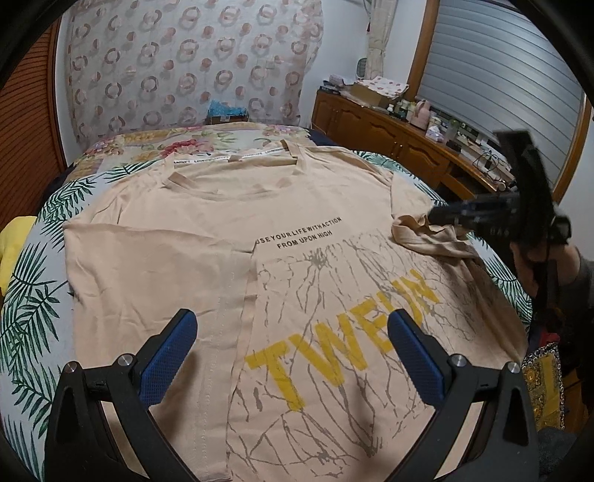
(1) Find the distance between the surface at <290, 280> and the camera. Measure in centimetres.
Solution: 17.8 cm
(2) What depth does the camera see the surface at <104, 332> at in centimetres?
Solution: 11.3 cm
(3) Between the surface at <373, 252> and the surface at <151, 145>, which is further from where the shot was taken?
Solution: the surface at <151, 145>
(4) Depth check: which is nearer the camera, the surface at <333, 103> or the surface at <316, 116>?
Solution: the surface at <333, 103>
